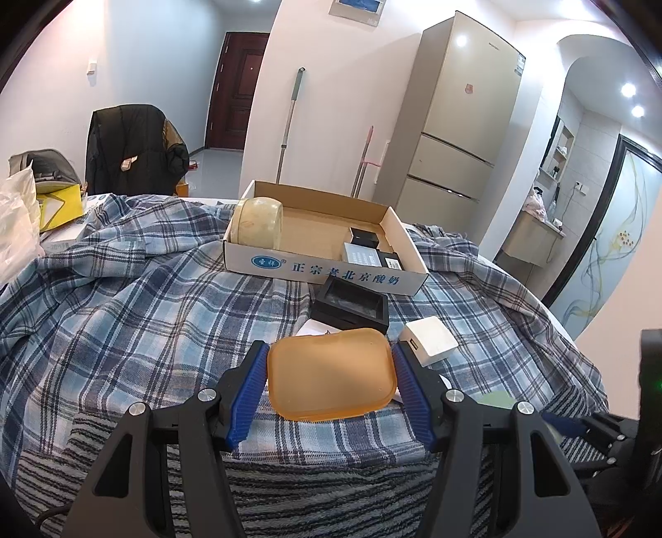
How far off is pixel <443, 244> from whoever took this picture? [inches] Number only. 17.7
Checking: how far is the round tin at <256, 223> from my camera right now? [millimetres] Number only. 243
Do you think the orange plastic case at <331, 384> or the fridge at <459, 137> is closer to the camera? orange plastic case
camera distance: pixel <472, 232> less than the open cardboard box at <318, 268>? No.
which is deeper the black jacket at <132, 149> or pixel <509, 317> black jacket at <132, 149>
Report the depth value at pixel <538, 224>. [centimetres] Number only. 146.2
